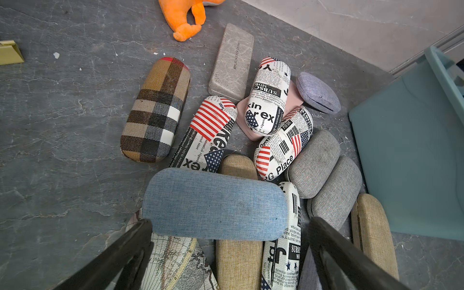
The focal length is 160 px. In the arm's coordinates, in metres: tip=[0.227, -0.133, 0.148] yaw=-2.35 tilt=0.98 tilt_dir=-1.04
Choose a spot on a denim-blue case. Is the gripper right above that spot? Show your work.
Denim-blue case: pixel (216, 203)
Going straight down, the gripper lands at: (204, 228)
Offset right in the image ≈ 0.009 m
Offset up in the image ≈ 0.020 m
Image right, in the arm's axes = (cos(yaw), sin(yaw)) = (cos(-2.35), sin(-2.35)) = (-0.703, -0.711)
Image up, in the arm's axes = (-sin(yaw), cos(yaw)) = (0.711, -0.703)
Move = offset right * image right + offset up * image up = 0.009 * (-0.703, -0.711) + 0.020 * (0.711, -0.703) = (0.008, -0.020) m
Target = tip + move = (0.227, -0.133) + (0.008, -0.020) = (0.235, -0.153) m
Distance to move = sqrt(0.008^2 + (-0.020)^2) = 0.022 m
Lined up (within 0.02 m)? 0.022 >= 0.02, so no
